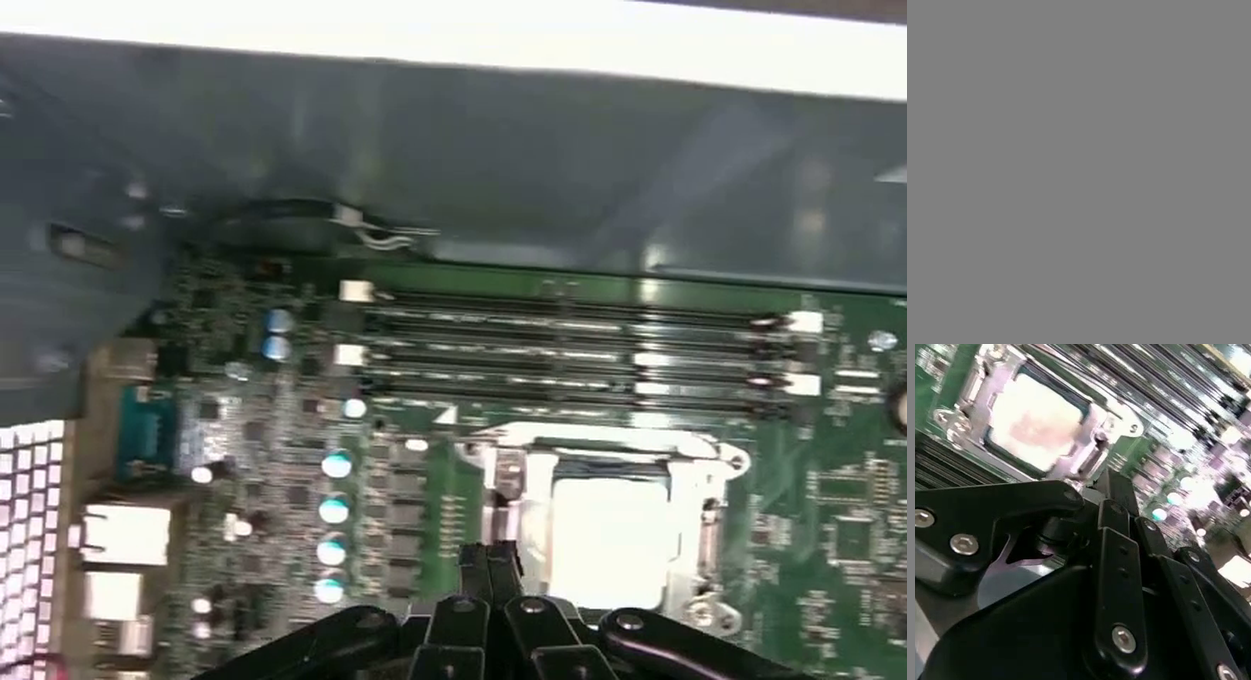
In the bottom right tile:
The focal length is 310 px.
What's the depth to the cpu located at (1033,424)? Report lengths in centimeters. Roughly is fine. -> I'd estimate 17 cm.
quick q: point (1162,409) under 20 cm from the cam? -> Yes
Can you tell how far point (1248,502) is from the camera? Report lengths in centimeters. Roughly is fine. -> Roughly 18 cm from the viewpoint.
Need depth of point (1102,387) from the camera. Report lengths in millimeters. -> Maybe 162 mm.
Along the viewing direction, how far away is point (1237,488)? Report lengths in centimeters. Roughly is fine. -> Somewhere near 18 cm.
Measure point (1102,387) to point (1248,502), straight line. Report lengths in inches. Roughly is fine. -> About 4 in.
